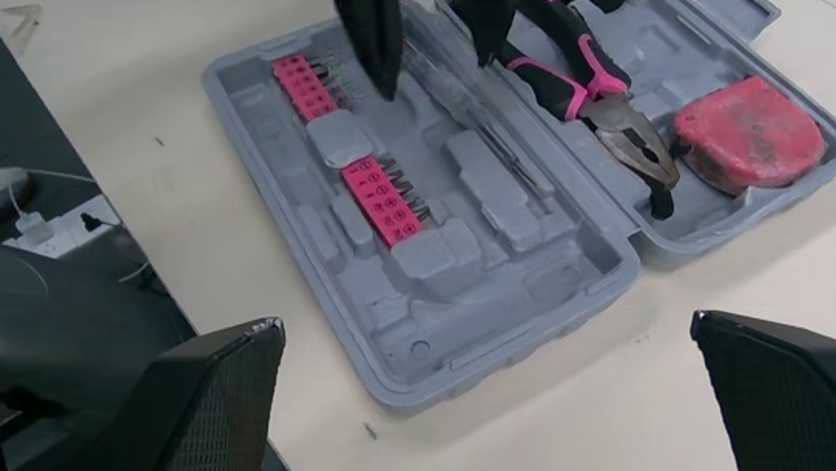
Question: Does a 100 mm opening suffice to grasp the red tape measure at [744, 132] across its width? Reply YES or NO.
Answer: YES

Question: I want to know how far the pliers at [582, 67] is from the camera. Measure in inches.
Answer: 12.0 in

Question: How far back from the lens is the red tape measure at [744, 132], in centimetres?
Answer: 27.6 cm

